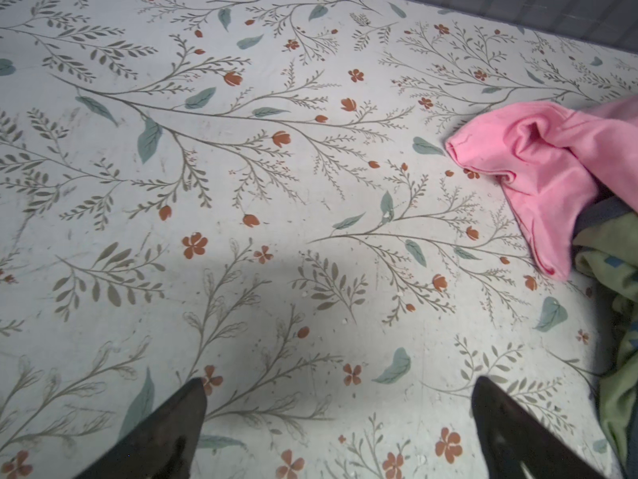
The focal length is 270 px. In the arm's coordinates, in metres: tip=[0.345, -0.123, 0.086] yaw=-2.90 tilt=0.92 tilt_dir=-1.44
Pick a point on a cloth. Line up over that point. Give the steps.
Cloth: pixel (626, 255)
Going straight down, the gripper lands at: (316, 388)
Offset right in the picture ≈ 0.202 m
Offset up in the picture ≈ 0.074 m
Picture right, in the arm's axes = (cos(yaw), sin(yaw)) = (cos(-2.90), sin(-2.90)) = (-0.971, -0.239)
Picture up, in the arm's axes = (-sin(yaw), cos(yaw)) = (0.239, -0.971)
Move = offset right × picture right + offset up × picture up = 0.202 × (-0.971, -0.239) + 0.074 × (0.239, -0.971) = (-0.178, -0.120) m
Goal = tip + move = (0.345, -0.123) + (-0.178, -0.120) = (0.167, -0.243) m
Length of the move = √((-0.178)² + (-0.120)²) = 0.215 m
Lined up before moving (within 0.02 m)? 0.215 ≥ 0.02, so no
